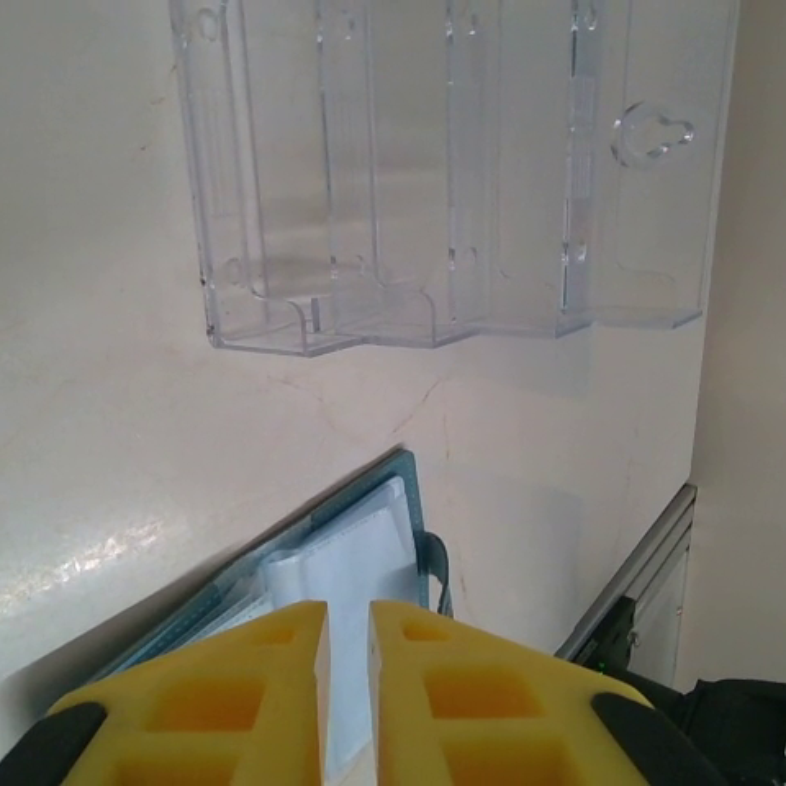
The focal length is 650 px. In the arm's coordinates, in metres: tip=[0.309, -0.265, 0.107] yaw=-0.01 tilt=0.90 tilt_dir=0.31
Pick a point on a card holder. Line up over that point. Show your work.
Card holder: at (362, 549)
Going straight down, the gripper lands at: (56, 495)
Offset right in the picture: about 0.103 m
Offset up in the picture: about -0.049 m
Picture right, in the arm's axes = (cos(yaw), sin(yaw)) = (cos(-0.01), sin(-0.01)) = (1.000, -0.010)
Picture up, in the arm's axes = (-sin(yaw), cos(yaw)) = (0.010, 1.000)
Move = offset right * picture right + offset up * picture up = 0.103 * (1.000, -0.010) + (-0.049) * (0.010, 1.000) = (0.103, -0.050) m
New position = tip + move = (0.309, -0.265) + (0.103, -0.050) = (0.412, -0.315) m
Distance to move = sqrt(0.103^2 + (-0.050)^2) = 0.114 m
Lined up before the move (within 0.02 m)? 0.114 >= 0.02, so no
